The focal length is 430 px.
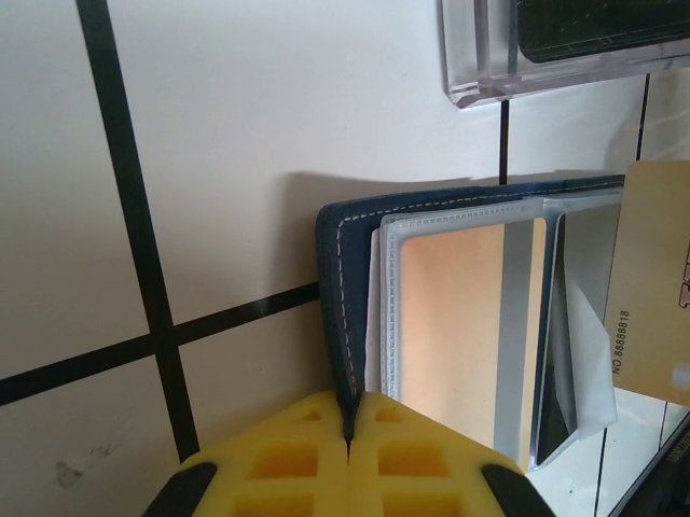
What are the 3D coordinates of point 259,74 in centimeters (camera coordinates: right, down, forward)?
(-1.5, -3.3, 7.5)

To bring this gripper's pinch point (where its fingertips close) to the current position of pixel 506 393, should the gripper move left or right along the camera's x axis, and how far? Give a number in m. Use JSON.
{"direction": "right", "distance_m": 0.046}

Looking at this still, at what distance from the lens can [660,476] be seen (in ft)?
0.98

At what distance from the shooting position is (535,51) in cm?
10.3

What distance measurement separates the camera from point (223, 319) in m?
0.08

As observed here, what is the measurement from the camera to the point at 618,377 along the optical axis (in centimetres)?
15.6

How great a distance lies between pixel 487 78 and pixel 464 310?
5.9 centimetres

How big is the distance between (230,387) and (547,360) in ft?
0.33

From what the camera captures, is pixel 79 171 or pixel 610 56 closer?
pixel 79 171

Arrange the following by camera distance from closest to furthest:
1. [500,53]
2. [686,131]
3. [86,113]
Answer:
[86,113]
[500,53]
[686,131]

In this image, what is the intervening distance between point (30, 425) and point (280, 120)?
2.53 inches

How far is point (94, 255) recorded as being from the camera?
6.5 cm

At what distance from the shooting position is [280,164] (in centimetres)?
8.1

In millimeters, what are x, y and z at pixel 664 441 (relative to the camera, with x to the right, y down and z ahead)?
(233, 130, 305)

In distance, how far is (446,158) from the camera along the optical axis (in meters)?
0.11

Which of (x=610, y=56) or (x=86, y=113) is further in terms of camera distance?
(x=610, y=56)

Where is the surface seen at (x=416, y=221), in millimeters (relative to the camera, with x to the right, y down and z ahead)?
(16, -8, 90)

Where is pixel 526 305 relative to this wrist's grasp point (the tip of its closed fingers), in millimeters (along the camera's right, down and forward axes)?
(51, -22, 28)

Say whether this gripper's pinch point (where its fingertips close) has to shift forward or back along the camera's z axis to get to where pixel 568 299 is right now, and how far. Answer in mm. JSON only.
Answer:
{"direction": "forward", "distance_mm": 42}

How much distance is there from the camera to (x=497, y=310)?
11.3 cm

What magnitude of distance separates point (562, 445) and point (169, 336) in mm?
147

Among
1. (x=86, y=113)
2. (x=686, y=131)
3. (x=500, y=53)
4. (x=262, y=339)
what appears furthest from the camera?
(x=686, y=131)

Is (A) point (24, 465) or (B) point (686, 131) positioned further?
(B) point (686, 131)

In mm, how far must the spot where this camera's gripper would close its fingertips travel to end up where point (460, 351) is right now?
33

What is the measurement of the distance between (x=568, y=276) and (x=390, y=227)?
0.257 feet

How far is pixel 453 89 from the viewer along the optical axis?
104 millimetres
